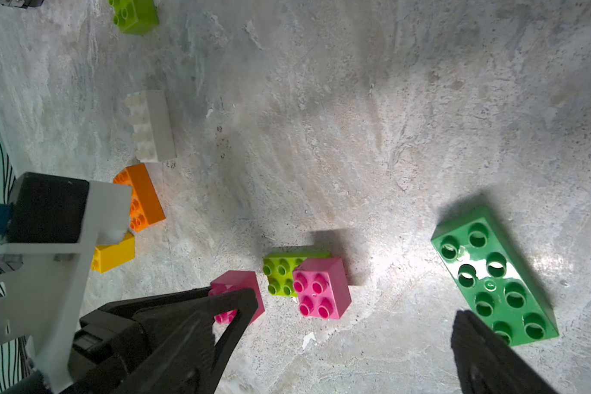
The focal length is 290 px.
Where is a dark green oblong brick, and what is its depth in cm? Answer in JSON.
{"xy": [494, 279], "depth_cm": 15.1}
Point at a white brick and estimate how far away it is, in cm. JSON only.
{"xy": [150, 126], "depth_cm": 27.4}
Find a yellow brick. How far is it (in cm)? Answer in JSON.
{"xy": [112, 254], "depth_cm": 34.5}
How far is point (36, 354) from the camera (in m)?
0.131
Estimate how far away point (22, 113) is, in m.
0.464
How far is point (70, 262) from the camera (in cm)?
14.4
